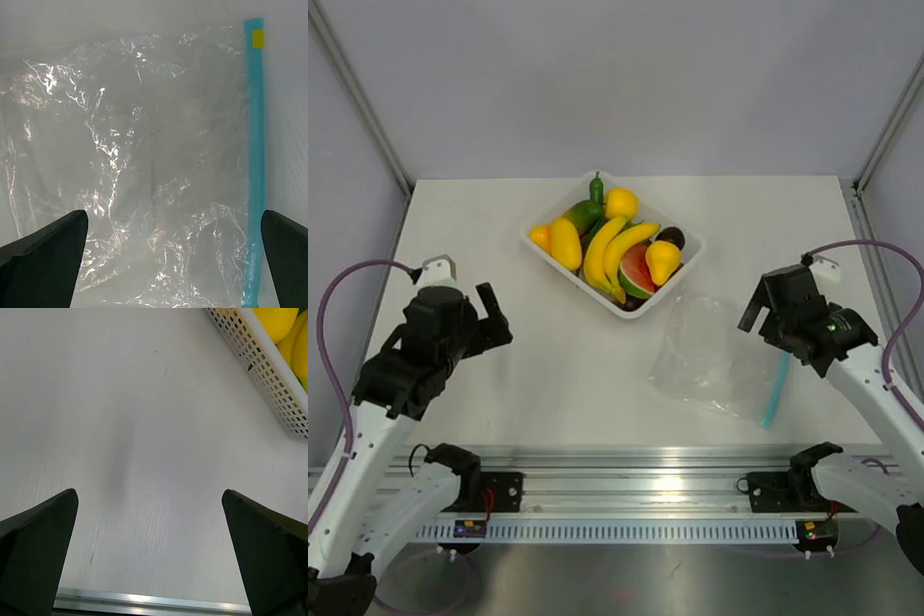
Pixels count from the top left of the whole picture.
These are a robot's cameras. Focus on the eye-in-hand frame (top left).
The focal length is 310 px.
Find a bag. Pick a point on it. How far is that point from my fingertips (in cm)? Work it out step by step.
Where the fingertips would meet: pixel (172, 218), depth ≈ 14.9 cm
Bag: pixel (119, 143), depth ≈ 29.8 cm
Ahead = object depth - fingertip depth = 29.8 - 14.9 = 14.9 cm
Right of the fingertips ≈ -5.3 cm
Down from the fingertips ≈ -5.3 cm
Distance = √(ahead² + right² + down²) = √(14.9² + (-5.3)² + (-5.3)²) = 16.7 cm
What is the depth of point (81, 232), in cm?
14.3
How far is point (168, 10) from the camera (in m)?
0.273
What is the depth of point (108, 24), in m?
0.283
